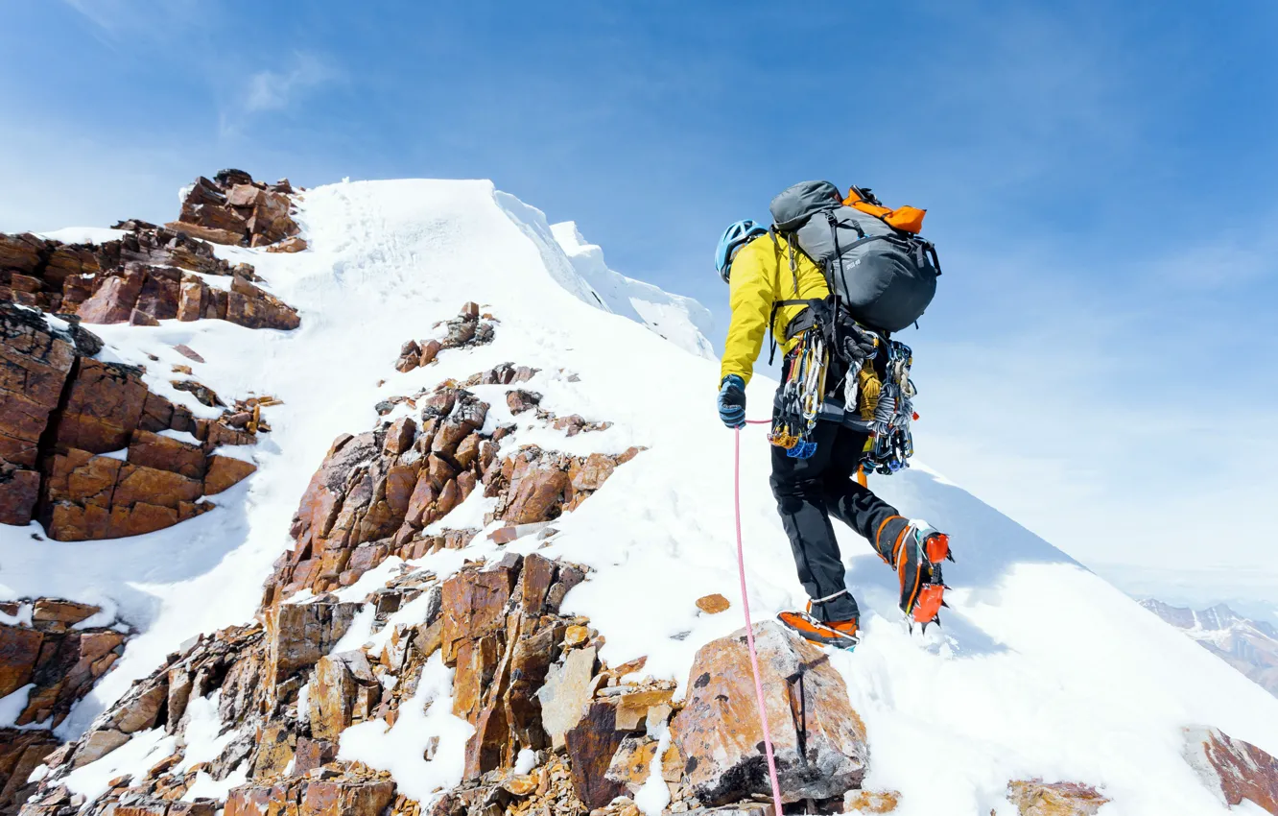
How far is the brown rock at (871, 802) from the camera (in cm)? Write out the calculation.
Edge pixels: (843, 800), (897, 802)
Physical span ≈ 27.6 cm
Span in pixels = √((897 - 843)² + (802 - 800)²) = 54 px
Focal length ≈ 570 px
Depth = focal length · physical span / span in pixels = 570 · 27.6 / 54 = 291.3 cm
